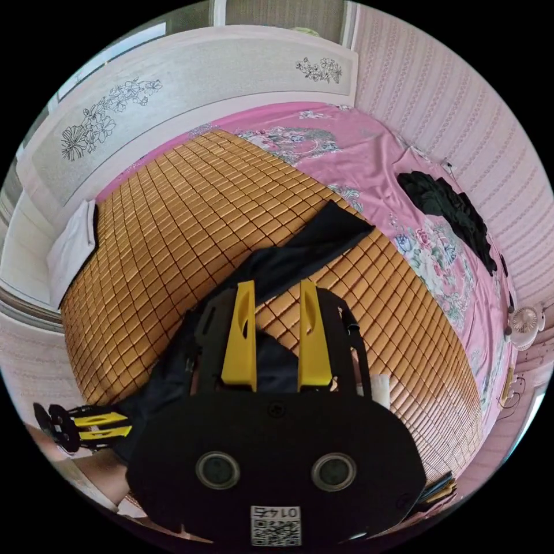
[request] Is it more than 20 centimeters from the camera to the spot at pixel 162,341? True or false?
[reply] true
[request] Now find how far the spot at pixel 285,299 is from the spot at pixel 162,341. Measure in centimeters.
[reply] about 24.4 centimeters
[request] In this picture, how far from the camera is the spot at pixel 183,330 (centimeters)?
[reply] about 24.3 centimeters
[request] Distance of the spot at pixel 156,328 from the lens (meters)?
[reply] about 0.251 meters
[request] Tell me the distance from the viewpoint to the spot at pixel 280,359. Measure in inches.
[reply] about 9.4 inches
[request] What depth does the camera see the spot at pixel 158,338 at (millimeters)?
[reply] about 246 millimeters
